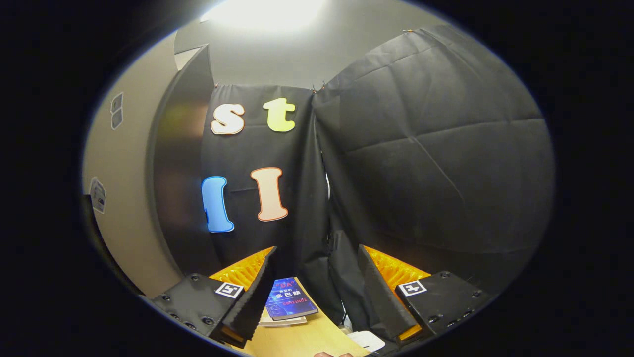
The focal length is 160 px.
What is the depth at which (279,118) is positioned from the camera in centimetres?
84.5

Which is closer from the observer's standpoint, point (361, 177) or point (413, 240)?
point (413, 240)

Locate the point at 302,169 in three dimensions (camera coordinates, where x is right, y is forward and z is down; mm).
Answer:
(-85, 880, -81)

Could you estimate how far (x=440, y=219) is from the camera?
336 millimetres

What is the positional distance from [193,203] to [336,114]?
0.725 meters

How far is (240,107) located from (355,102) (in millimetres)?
617

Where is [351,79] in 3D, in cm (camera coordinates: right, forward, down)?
(16.7, 61.5, -57.5)

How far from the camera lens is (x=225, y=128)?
66.9cm

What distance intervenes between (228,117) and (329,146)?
0.572 m

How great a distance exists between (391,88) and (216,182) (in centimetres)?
83.3

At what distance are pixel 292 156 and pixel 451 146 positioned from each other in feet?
2.464

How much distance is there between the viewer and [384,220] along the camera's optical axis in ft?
1.703

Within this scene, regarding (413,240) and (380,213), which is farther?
(380,213)

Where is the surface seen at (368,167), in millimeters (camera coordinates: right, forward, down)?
(185, 557, -59)

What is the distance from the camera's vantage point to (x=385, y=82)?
454 mm

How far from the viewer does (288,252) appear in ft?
2.633

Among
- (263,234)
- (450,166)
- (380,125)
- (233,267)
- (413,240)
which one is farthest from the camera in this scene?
(263,234)

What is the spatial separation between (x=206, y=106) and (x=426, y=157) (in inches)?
29.76

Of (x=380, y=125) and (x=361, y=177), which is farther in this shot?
(x=361, y=177)

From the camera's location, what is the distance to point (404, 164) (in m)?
0.431

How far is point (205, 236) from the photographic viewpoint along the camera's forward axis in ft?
1.319

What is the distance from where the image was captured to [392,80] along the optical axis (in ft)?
1.406

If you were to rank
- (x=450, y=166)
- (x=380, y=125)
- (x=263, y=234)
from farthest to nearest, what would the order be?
(x=263, y=234)
(x=380, y=125)
(x=450, y=166)
